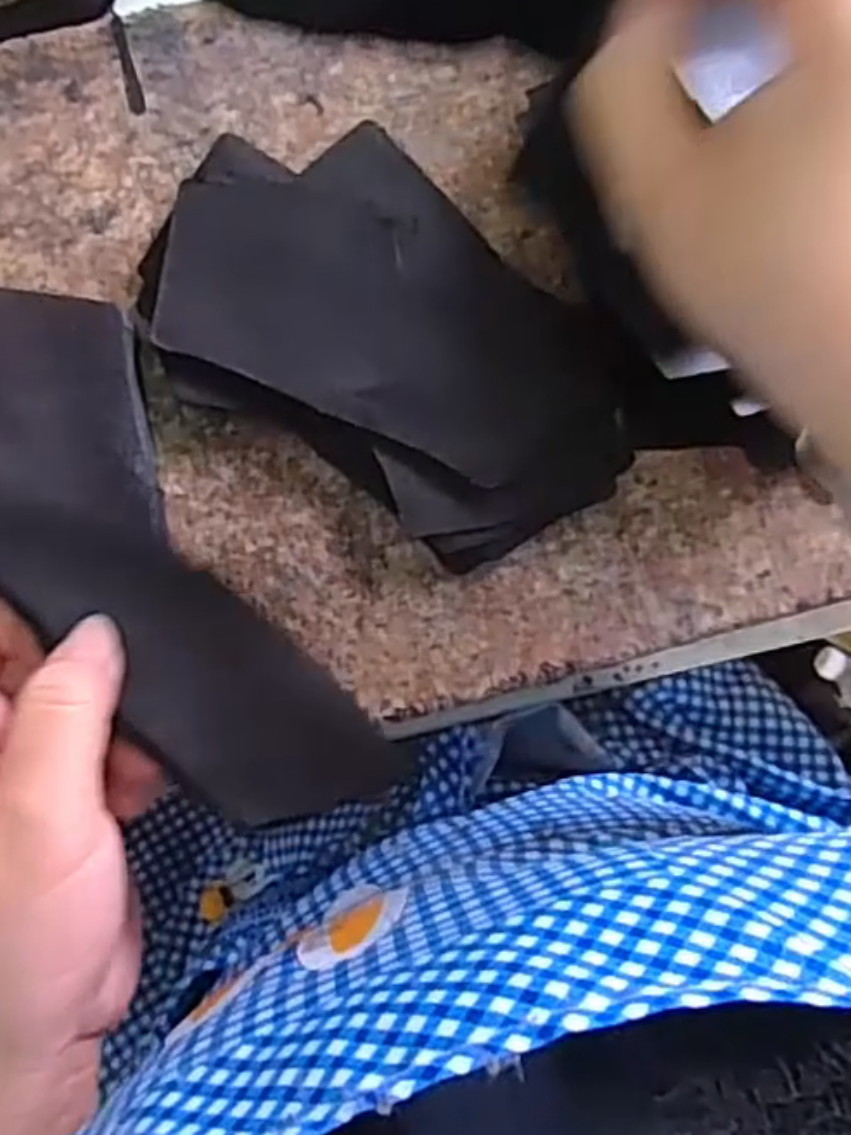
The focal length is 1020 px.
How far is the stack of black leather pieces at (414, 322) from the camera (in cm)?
37.9
